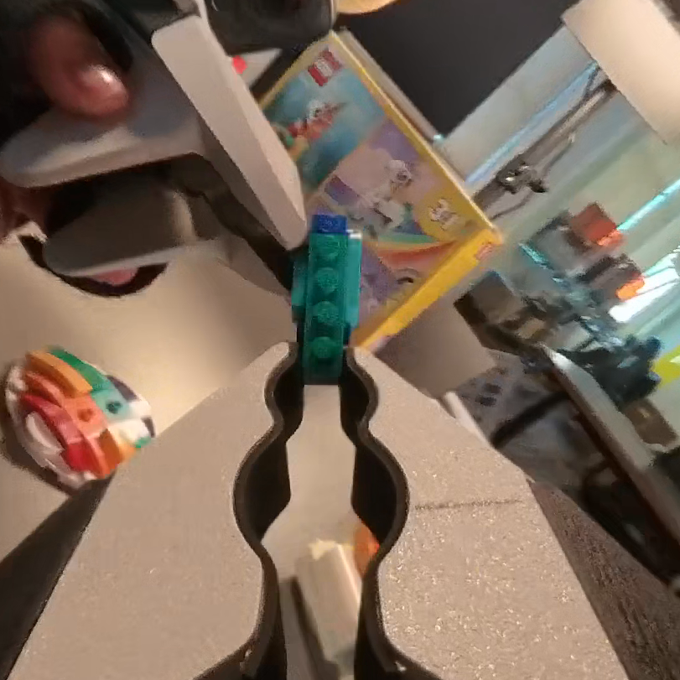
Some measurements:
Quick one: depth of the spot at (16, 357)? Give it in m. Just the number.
0.244

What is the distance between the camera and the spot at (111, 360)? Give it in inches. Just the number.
11.4

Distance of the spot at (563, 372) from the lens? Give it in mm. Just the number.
2374

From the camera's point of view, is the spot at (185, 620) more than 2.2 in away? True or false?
true

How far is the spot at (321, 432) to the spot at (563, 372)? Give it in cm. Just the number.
212.9

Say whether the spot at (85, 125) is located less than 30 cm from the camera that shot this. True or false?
true

